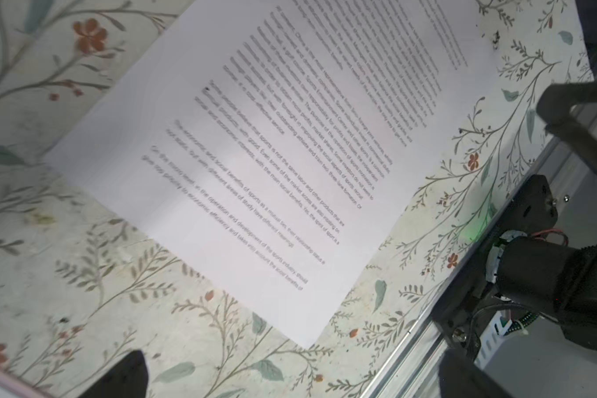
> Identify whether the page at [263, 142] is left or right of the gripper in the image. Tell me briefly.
Left, as far as I can tell.
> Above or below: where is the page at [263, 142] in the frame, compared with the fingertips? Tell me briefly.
In the frame, the page at [263, 142] is above the fingertips.
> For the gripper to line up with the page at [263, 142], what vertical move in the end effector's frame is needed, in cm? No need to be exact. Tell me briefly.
Roughly 3 centimetres up.
